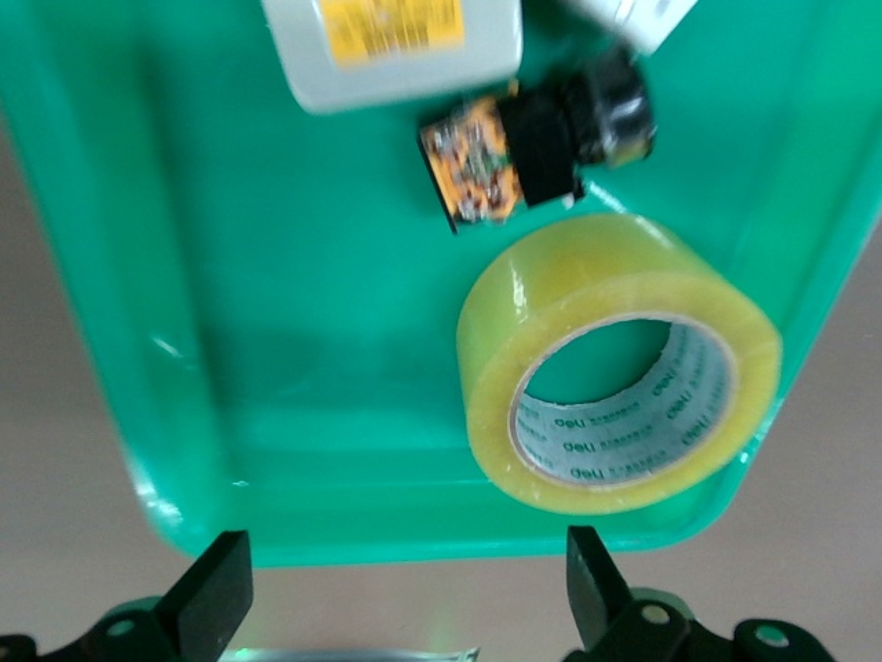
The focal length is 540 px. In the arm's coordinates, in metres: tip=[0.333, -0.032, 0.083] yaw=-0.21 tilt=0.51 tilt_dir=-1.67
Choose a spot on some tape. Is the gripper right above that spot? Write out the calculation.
Tape: pixel (616, 454)
Spot straight below the gripper: (408, 374)
Gap right in the image ≈ 0.087 m
Gap up in the image ≈ -0.025 m
Image right, in the arm's axes = (cos(yaw), sin(yaw)) = (cos(-0.21), sin(-0.21)) = (0.978, -0.208)
Image up, in the arm's axes = (-sin(yaw), cos(yaw)) = (0.208, 0.978)
Move = gap right × image right + gap up × image up = 0.087 × (0.978, -0.208) + (-0.025) × (0.208, 0.978) = (0.080, -0.043) m
Target = tip + move = (0.333, -0.032) + (0.080, -0.043) = (0.413, -0.075) m
Length of the move = √(0.080² + (-0.043)²) = 0.091 m
Lined up (within 0.02 m)? 0.091 ≥ 0.02, so no
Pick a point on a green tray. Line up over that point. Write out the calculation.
Green tray: pixel (268, 275)
Spot straight below the gripper: (408, 374)
Gap right in the image ≈ -0.051 m
Gap up in the image ≈ 0.051 m
Image right, in the arm's axes = (cos(yaw), sin(yaw)) = (cos(-0.21), sin(-0.21)) = (0.978, -0.208)
Image up, in the arm's axes = (-sin(yaw), cos(yaw)) = (0.208, 0.978)
Move = gap right × image right + gap up × image up = -0.051 × (0.978, -0.208) + 0.051 × (0.208, 0.978) = (-0.039, 0.060) m
Target = tip + move = (0.333, -0.032) + (-0.039, 0.060) = (0.294, 0.028) m
Length of the move = √((-0.039)² + 0.060²) = 0.072 m
Lined up to begin with (within 0.02 m)? 0.072 ≥ 0.02, so no
